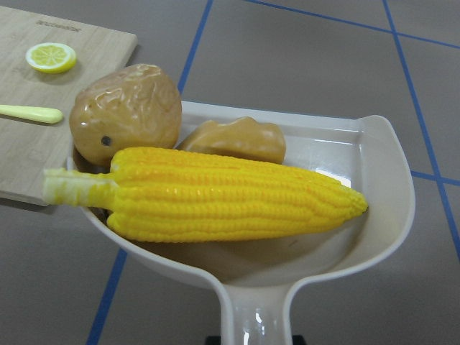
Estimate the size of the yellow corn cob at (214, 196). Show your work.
True span ≈ 20.5 cm
Endpoints: (43, 191), (365, 201)
Apparent span = √((365 - 43)² + (201 - 191)²) = 322 px
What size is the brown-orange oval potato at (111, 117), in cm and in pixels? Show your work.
True span ≈ 6.8 cm
Endpoints: (70, 130), (179, 98)
Apparent span = √((179 - 70)² + (130 - 98)²) = 114 px
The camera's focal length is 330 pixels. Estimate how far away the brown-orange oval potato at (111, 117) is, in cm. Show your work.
Depth = focal length · true span / apparent span = 330 · 6.8 / 114 = 19.7 cm
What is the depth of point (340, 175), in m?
0.27
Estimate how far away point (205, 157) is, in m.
0.21
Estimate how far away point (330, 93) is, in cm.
55.9
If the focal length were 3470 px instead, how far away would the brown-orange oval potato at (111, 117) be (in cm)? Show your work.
Depth = focal length · true span / apparent span = 3470 · 6.8 / 114 = 207.0 cm
